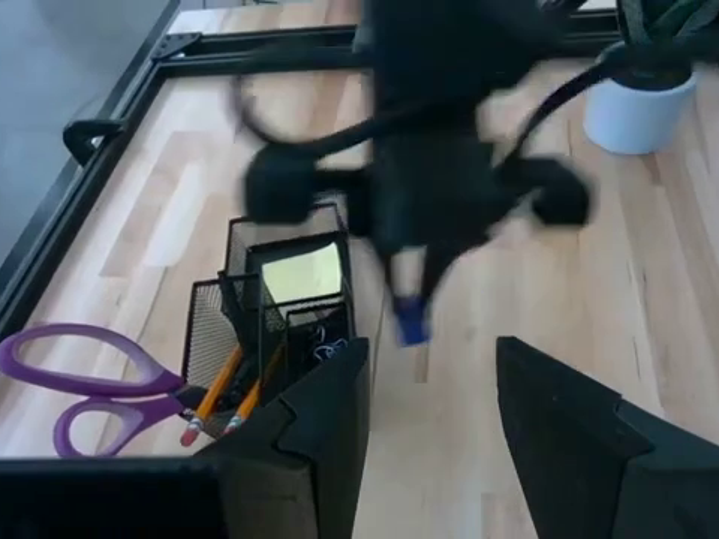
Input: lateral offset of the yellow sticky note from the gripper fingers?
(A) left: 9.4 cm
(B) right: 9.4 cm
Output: A
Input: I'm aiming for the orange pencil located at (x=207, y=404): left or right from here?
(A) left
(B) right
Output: A
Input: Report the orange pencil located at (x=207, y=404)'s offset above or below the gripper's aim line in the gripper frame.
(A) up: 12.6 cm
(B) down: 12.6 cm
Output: B
